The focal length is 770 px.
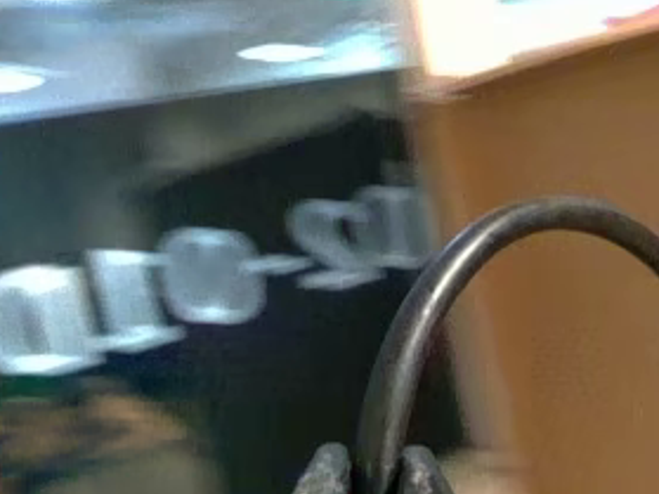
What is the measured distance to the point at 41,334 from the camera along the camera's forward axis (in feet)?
2.96

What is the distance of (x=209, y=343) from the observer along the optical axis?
0.96m

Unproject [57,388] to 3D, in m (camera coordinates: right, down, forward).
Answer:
(-0.307, 0.161, 0.897)

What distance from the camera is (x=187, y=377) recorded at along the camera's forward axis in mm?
944

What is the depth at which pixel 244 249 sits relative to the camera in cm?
99.1

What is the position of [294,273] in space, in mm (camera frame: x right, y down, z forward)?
(-44, 33, 1007)

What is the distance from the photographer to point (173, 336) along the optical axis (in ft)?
3.10

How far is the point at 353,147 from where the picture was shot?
1.07m

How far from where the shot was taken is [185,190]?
0.98 metres

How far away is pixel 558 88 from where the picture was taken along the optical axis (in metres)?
0.56

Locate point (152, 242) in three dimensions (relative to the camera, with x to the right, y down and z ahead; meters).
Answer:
(-0.216, -0.007, 0.957)

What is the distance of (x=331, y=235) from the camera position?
1033 mm
